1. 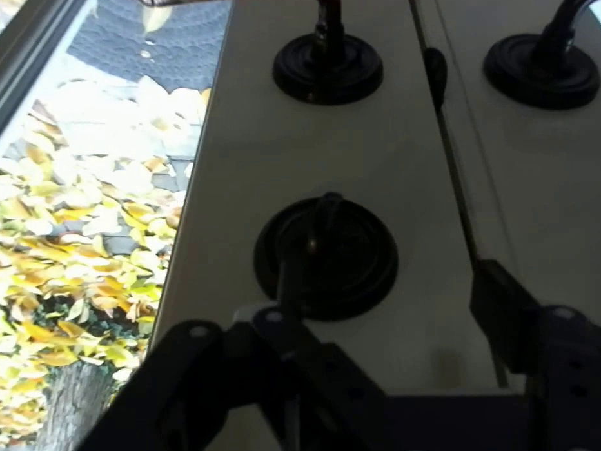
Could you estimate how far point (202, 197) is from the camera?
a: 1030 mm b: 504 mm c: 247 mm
c: 247 mm
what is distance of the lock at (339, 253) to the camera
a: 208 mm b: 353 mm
a: 208 mm
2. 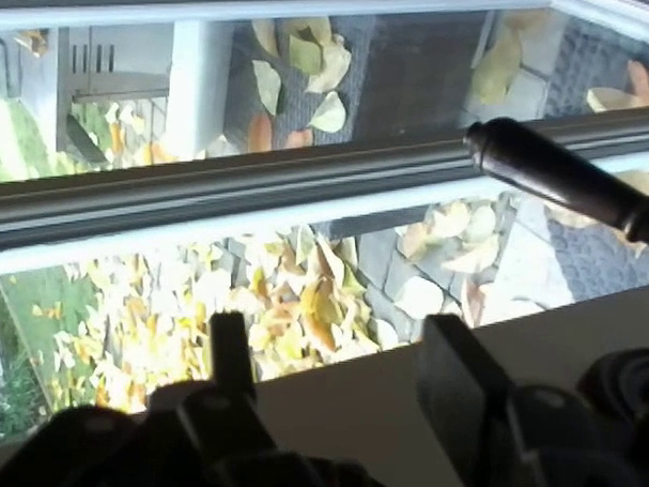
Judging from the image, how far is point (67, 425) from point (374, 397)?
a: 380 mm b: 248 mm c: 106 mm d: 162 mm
d: 162 mm
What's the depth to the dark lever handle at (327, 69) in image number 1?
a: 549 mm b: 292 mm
b: 292 mm
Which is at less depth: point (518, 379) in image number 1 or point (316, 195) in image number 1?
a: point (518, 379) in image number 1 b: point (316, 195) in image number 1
a: point (518, 379) in image number 1
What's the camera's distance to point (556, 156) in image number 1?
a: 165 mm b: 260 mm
b: 260 mm
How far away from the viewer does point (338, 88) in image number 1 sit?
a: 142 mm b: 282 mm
b: 282 mm
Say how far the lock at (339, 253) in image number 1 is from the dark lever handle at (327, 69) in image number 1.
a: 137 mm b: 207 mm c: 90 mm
a: 137 mm
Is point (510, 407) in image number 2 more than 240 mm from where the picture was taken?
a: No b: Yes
a: No
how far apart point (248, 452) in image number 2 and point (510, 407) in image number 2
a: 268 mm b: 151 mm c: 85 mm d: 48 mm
d: 48 mm
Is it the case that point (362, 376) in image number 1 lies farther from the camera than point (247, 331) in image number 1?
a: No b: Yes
a: No
